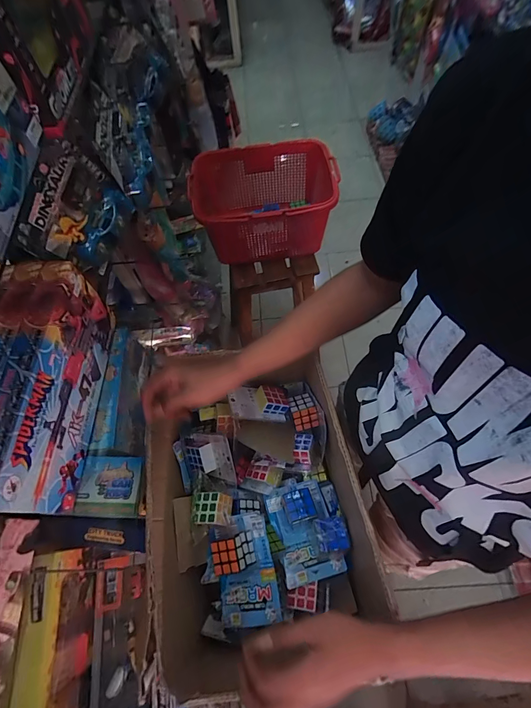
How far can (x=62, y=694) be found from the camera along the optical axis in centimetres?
63.5

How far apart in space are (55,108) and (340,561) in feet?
2.67

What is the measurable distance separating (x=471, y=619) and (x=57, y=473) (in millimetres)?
613

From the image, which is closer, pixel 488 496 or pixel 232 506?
pixel 488 496

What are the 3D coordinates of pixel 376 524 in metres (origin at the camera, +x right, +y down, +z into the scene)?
(0.238, 0.365, 0.743)

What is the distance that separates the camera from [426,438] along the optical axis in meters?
0.37

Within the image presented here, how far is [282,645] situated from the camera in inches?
14.95

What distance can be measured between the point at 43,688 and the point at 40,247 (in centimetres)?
75.5

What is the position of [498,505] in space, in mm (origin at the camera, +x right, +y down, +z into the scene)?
(225, 146, 334)

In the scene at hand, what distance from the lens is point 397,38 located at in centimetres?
168.0

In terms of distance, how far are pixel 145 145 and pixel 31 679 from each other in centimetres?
105.1

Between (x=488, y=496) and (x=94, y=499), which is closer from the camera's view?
(x=488, y=496)

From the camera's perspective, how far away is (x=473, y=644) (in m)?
0.35

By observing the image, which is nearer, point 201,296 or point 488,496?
point 488,496

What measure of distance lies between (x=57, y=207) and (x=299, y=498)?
69.9 centimetres

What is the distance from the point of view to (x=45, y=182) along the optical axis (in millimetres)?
599

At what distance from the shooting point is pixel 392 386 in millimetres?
423

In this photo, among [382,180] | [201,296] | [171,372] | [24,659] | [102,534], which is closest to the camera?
[171,372]

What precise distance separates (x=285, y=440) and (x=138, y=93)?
3.064 feet

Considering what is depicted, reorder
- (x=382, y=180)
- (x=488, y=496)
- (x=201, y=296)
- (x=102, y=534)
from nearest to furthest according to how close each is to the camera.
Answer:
1. (x=488, y=496)
2. (x=102, y=534)
3. (x=201, y=296)
4. (x=382, y=180)

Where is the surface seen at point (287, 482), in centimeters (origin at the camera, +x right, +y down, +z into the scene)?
(4.7, 27.1, 73.3)

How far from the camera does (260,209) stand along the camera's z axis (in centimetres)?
118.9

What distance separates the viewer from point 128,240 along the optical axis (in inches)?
40.97
